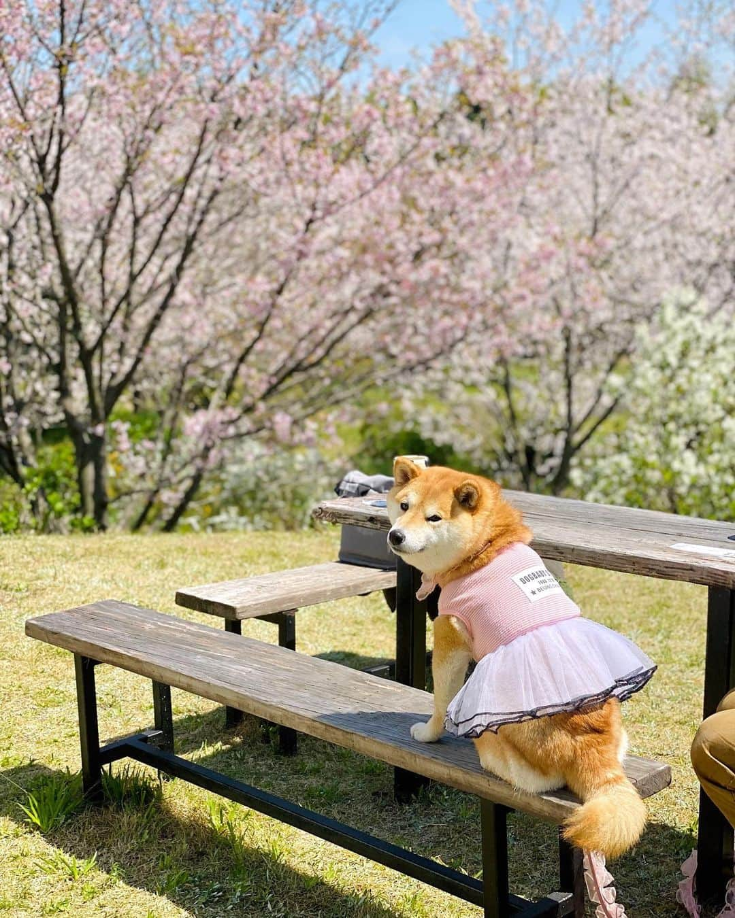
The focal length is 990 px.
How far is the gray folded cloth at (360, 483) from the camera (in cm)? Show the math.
Opposite edges: (337, 483), (393, 483)
Physical span ~ 23.8 cm
Apparent span = 393 - 337 = 56 px
Depth = focal length * physical span / apparent span = 990 * 23.8 / 56 = 420.8 cm
